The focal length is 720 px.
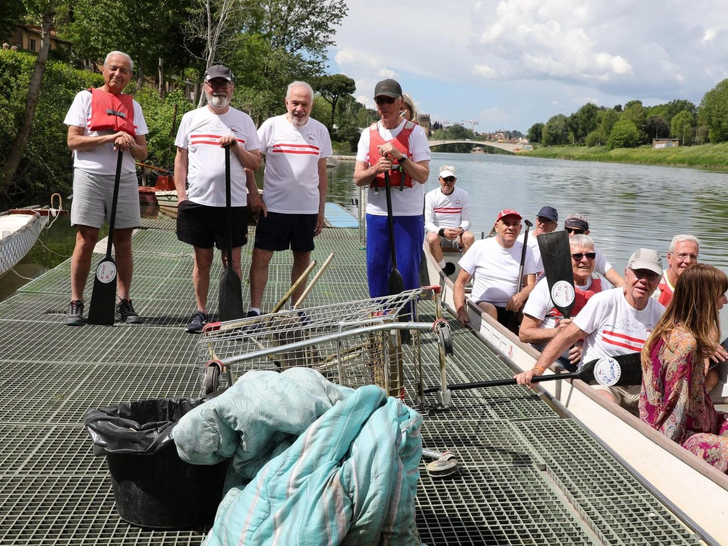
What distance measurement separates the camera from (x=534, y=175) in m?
55.1

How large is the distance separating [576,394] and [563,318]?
40.8 inches

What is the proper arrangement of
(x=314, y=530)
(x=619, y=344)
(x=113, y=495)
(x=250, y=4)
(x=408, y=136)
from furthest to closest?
(x=250, y=4)
(x=408, y=136)
(x=619, y=344)
(x=113, y=495)
(x=314, y=530)

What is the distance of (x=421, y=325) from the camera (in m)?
2.93

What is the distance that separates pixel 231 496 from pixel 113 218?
3565 mm

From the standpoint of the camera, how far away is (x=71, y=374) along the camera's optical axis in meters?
4.37

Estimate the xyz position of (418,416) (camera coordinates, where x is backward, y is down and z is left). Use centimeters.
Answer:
(-213, 42, -16)

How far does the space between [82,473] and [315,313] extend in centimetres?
124

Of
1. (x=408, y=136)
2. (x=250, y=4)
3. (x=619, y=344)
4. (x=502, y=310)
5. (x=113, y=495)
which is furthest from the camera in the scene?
(x=250, y=4)

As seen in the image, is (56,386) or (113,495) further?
(56,386)

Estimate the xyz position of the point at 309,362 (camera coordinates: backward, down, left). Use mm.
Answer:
(-3145, 387, 234)

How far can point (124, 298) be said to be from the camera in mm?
5704

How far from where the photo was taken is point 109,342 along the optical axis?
511 cm

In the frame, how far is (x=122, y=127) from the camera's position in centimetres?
518

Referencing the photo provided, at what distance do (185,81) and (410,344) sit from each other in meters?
36.4

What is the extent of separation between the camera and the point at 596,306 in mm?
3943

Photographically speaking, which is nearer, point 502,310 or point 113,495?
point 113,495

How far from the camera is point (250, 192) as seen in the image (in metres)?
5.37

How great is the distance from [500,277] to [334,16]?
3833 cm

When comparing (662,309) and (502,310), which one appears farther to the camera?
(502,310)

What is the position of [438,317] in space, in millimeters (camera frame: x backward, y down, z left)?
(-3421, 210, -356)

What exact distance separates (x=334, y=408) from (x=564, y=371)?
2.27 metres

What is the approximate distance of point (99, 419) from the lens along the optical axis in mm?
2526
